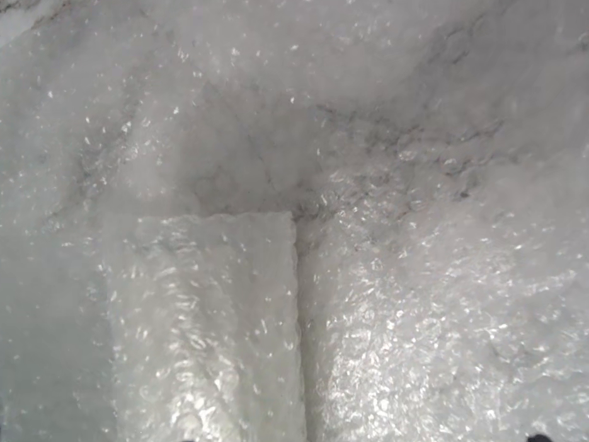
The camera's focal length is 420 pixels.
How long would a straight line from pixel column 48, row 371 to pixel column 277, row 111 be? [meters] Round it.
0.20 m
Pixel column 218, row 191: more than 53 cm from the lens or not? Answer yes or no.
no
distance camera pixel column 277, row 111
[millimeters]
197 mm
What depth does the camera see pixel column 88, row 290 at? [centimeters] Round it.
25 cm
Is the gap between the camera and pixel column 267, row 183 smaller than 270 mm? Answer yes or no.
yes
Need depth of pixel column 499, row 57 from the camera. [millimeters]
157 mm
